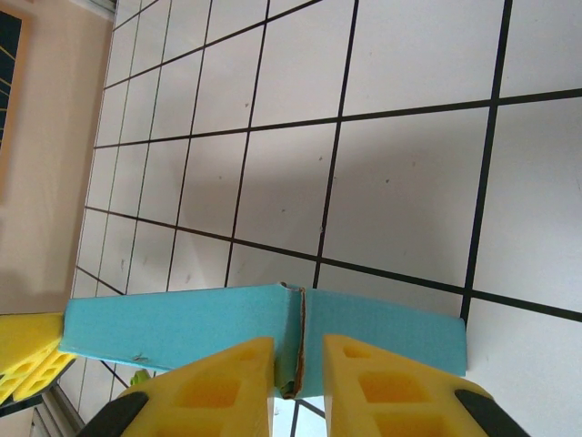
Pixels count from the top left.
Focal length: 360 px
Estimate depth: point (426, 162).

208 millimetres

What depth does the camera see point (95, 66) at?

674 millimetres

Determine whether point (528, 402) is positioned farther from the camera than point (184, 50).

No

